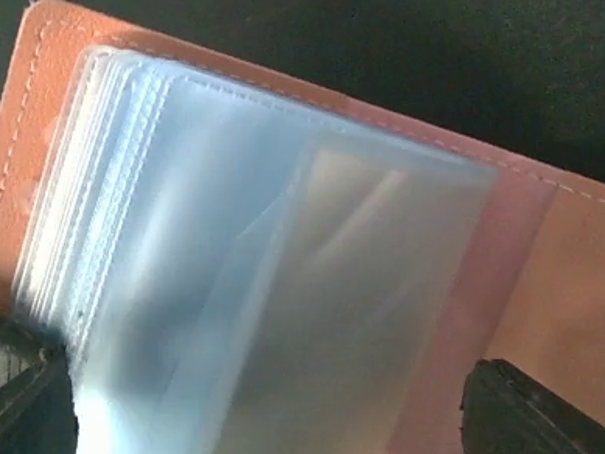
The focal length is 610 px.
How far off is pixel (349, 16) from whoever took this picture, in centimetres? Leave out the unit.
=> 13.9
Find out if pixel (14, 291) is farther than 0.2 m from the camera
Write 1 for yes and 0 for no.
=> 0
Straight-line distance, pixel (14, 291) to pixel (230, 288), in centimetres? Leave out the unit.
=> 3.8
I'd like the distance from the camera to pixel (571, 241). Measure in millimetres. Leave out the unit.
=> 106
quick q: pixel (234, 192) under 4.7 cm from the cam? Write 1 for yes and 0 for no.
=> 0
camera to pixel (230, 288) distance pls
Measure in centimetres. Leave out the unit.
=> 9.3
